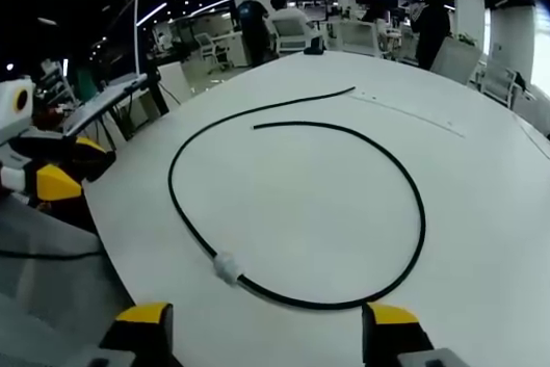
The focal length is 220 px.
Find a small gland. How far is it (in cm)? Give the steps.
Pixel: (227, 267)
Opposite edges: (214, 256), (238, 277)
Apparent span = √((238 − 214)² + (277 − 256)²) = 32 px
Actual span ≈ 3.3 cm
Distance = focal length × actual span / apparent span = 220 × 3.3 / 32 = 22.7 cm
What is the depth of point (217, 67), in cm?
378.7
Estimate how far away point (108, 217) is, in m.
0.311
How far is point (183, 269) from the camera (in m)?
0.229
